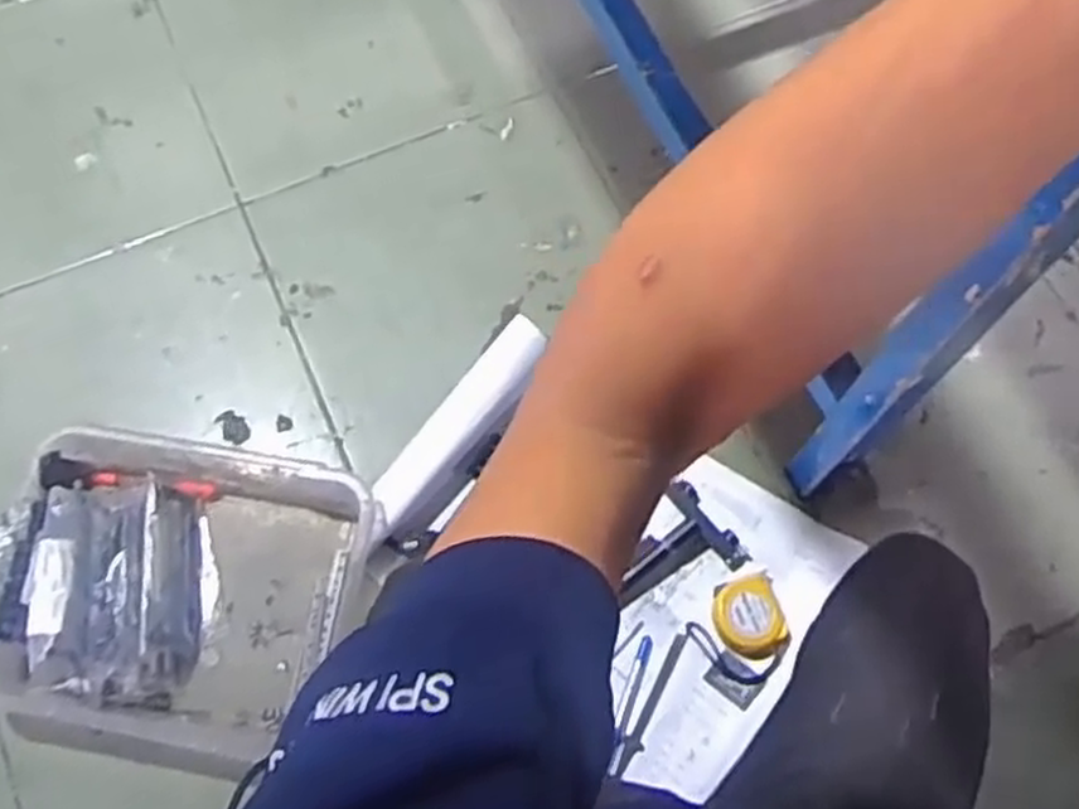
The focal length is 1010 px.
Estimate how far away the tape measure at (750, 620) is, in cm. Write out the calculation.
Opposite edges: (734, 577), (765, 659)
Actual size parallel to the image plane ≈ 8.4 cm
Size in the image = √((765 − 734)² + (659 − 577)²) = 88 px
Depth = focal length × actual size ÷ size in the image = 1010 × 8.4 ÷ 88 = 96.4 cm
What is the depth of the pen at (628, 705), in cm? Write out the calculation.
Opposite edges: (649, 635), (608, 774)
Actual size parallel to the image plane ≈ 13.7 cm
Size in the image = √((649 − 608)² + (774 − 635)²) = 145 px
Depth = focal length × actual size ÷ size in the image = 1010 × 13.7 ÷ 145 = 95.4 cm
